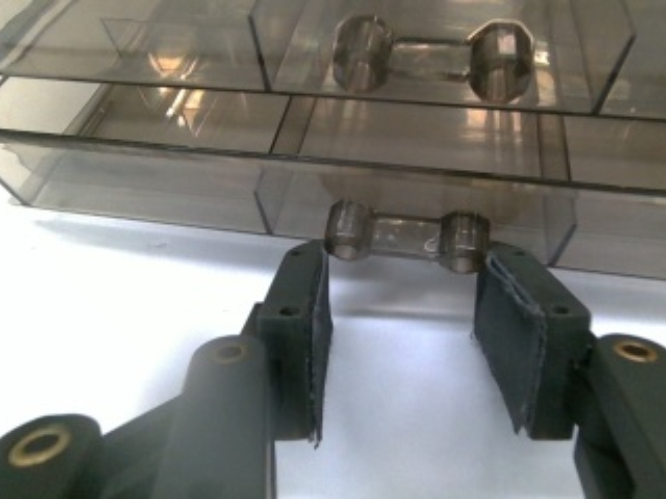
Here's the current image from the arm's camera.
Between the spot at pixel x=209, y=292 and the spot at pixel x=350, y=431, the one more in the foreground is the spot at pixel x=350, y=431.
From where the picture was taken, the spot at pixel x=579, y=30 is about 3.1 inches away.
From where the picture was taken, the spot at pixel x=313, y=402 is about 2.9 inches away.
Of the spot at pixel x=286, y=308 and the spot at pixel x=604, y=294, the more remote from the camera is the spot at pixel x=604, y=294.
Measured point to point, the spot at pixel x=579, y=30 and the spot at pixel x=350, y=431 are 3.6 inches apart.
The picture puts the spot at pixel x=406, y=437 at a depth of 3.8 inches.
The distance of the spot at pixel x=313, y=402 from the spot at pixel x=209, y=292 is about 2.2 inches.
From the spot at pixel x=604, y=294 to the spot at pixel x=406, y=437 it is 2.2 inches.
